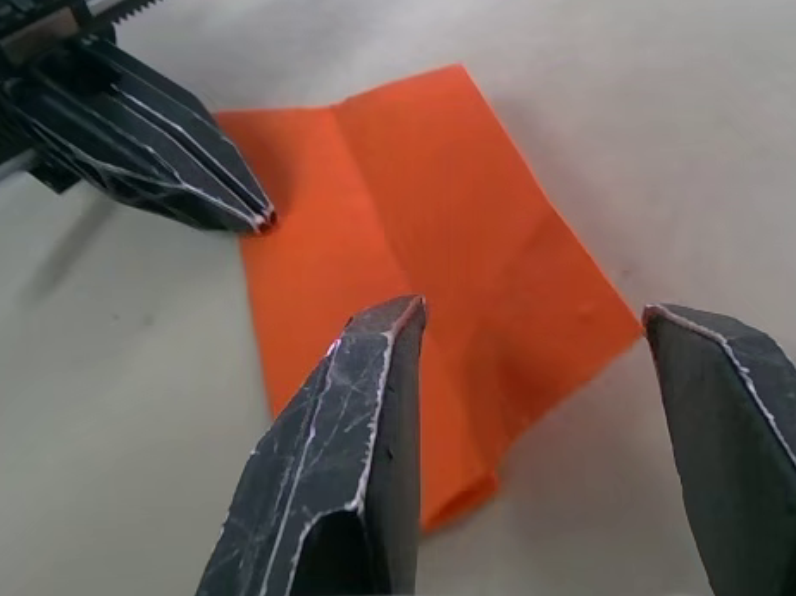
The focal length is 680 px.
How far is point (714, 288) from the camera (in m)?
0.12
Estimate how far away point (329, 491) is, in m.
0.06
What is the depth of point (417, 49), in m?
0.20
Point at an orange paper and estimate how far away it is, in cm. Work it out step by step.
Position in the image: (404, 192)
Endpoints: (264, 368), (532, 181)
Size in the image = sqrt((532 - 264)**2 + (368 - 181)**2) = 327 px
Actual size ~ 7.2 cm
Distance = focal length * actual size / size in the image = 680 * 7.2 / 327 = 15.0 cm
